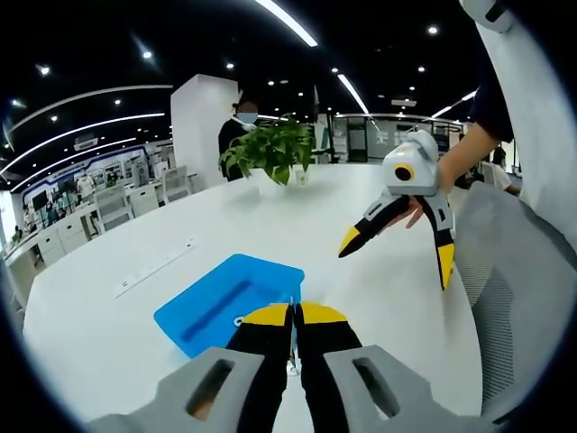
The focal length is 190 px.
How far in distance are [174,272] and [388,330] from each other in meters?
0.38

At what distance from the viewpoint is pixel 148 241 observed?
0.46 meters

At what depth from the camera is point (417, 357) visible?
130 millimetres

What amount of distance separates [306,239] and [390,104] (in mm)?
6162

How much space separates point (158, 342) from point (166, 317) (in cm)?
5.4

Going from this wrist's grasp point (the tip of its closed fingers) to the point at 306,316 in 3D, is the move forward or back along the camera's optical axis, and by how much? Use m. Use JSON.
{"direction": "back", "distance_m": 0.026}

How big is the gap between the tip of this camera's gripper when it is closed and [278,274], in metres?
0.14

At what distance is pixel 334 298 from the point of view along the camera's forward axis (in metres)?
0.25

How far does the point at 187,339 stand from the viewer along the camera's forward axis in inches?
6.97

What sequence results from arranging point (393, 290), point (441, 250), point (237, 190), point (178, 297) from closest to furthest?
1. point (441, 250)
2. point (178, 297)
3. point (393, 290)
4. point (237, 190)

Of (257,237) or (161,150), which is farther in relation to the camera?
(161,150)

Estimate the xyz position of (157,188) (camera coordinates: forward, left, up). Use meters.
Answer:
(2.253, 1.975, 0.409)

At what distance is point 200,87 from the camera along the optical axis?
8.005 feet

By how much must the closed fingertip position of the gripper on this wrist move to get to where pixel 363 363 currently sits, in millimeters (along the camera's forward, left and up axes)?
(-67, -22, 7)

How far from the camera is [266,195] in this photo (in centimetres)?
84.0

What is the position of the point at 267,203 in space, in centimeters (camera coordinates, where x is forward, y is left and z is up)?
(71.1, 9.4, 5.1)

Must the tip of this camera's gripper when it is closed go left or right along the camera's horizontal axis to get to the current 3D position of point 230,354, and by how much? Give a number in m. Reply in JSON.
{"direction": "left", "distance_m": 0.026}

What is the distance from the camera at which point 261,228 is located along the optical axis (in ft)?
1.64

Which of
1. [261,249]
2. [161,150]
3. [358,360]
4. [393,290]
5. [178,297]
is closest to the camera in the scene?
[358,360]

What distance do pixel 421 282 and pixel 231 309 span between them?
0.966 ft

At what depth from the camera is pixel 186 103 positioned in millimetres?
2603

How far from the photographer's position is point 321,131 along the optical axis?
201.3cm

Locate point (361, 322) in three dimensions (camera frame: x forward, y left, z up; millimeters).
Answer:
(201, -87, -132)

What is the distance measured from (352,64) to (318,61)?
0.73 meters

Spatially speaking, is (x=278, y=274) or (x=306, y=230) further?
(x=306, y=230)

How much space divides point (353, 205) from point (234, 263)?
469 millimetres
